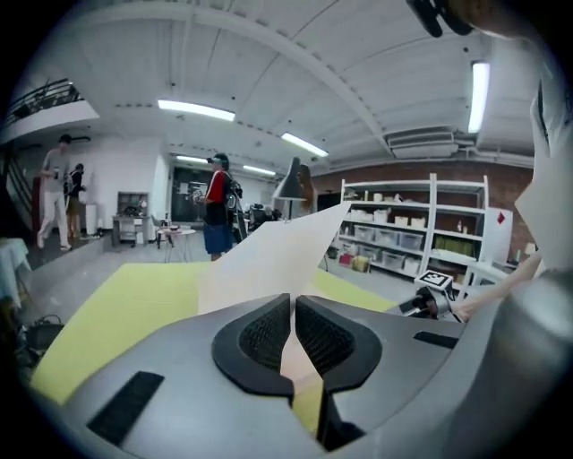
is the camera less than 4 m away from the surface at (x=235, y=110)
Yes
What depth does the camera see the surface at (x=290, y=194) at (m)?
About 0.48 m
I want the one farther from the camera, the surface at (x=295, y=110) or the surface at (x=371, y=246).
The surface at (x=371, y=246)
